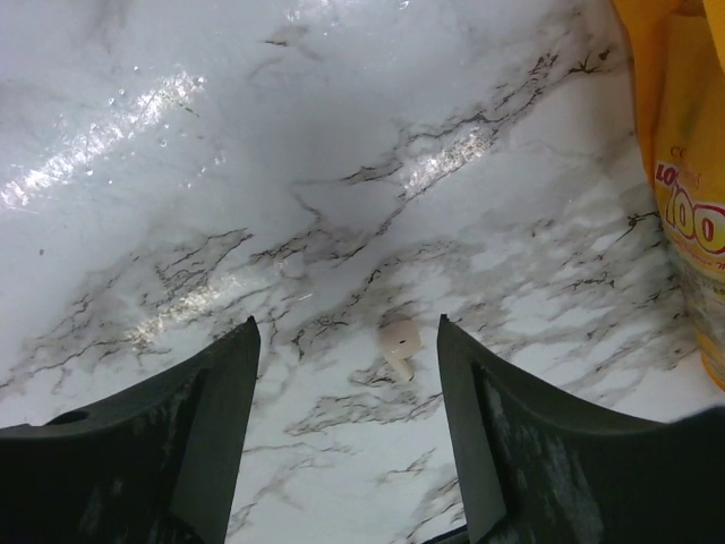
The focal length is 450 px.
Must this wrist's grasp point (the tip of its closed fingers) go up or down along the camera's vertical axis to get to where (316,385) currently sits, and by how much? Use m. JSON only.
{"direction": "down", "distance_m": 0.030}

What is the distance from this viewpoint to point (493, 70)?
150mm

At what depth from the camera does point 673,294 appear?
198 mm

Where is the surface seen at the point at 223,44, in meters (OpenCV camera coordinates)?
(-0.044, -0.072, 0.138)

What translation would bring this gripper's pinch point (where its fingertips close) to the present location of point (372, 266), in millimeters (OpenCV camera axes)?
(9, -23, 28)

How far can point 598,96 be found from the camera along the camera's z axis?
0.158 metres

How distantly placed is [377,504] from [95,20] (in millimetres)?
242

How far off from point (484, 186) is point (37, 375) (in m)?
0.195

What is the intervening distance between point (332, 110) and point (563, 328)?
0.451ft

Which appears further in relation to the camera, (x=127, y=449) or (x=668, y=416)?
(x=668, y=416)

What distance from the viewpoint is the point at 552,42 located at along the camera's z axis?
0.486 feet

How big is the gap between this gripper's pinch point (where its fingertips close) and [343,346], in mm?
44

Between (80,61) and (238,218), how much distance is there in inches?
2.63

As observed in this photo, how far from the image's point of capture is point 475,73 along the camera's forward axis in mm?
150

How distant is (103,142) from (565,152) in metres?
0.163

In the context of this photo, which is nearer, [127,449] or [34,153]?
[127,449]

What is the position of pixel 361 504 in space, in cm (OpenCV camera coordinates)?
(-0.2, 12.3, 23.6)

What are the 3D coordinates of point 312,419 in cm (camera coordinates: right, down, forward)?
(-2.5, 6.8, 20.7)

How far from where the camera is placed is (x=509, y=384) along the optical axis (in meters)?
0.091

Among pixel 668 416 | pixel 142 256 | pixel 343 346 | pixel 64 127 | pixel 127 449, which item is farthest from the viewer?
pixel 668 416

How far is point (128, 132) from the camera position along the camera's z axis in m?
0.146

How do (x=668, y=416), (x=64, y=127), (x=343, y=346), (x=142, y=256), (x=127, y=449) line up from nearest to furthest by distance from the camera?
(x=127, y=449)
(x=64, y=127)
(x=142, y=256)
(x=343, y=346)
(x=668, y=416)

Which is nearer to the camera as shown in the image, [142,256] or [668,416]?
[142,256]

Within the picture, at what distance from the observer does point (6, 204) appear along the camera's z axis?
0.151 meters

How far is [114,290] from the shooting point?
0.169 m

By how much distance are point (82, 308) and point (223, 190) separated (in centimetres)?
7.5

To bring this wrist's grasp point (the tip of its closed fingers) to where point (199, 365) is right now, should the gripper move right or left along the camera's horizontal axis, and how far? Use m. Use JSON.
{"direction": "left", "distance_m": 0.033}
